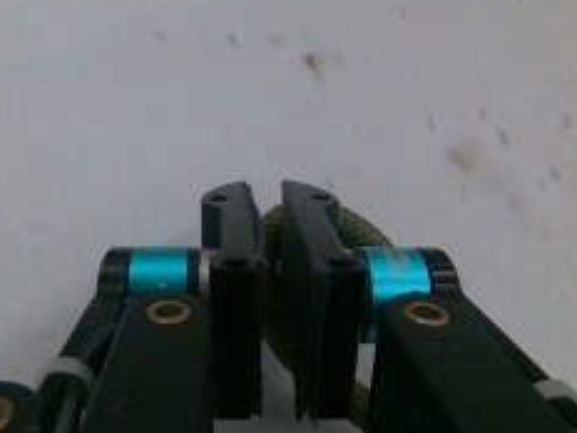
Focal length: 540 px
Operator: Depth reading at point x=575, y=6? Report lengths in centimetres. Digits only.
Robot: 20.0
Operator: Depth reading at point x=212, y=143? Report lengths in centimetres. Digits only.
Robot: 14.0
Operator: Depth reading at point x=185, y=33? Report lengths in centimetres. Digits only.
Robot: 16.1
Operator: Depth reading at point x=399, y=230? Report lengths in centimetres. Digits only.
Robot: 13.6
